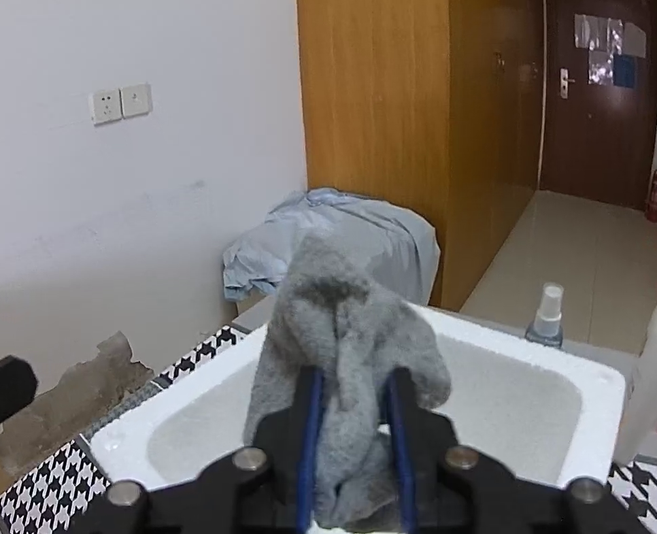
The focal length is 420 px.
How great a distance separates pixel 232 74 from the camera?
122.4 cm

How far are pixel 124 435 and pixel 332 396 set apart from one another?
0.103 meters

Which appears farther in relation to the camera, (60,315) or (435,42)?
(435,42)

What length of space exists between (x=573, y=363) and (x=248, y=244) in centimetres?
123.9

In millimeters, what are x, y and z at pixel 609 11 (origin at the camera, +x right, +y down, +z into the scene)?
(2281, -2137, 2372)

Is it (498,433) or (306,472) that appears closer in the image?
(306,472)

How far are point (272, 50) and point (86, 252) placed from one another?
916 millimetres

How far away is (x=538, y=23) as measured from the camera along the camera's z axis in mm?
2562

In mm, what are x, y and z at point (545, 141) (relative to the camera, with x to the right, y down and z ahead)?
(1898, -1117, 3212)

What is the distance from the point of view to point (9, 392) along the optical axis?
106mm

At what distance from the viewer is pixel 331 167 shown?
158.6 centimetres

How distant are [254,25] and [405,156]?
697 mm

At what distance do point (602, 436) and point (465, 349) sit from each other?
3.30 inches

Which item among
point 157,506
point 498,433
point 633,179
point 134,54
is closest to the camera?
point 157,506

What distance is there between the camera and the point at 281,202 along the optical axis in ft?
5.148

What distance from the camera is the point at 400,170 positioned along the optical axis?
1425mm

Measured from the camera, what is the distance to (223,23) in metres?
1.125

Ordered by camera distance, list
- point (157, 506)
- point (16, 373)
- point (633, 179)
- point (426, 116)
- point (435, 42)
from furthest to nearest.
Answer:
point (633, 179) > point (426, 116) > point (435, 42) > point (16, 373) > point (157, 506)

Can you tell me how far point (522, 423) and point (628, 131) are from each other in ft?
12.191

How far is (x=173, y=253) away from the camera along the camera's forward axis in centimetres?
121.1

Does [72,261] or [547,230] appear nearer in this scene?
[72,261]

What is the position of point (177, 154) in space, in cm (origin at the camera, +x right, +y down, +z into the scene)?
(-44.8, -32.9, 114.2)

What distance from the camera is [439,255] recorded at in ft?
4.840
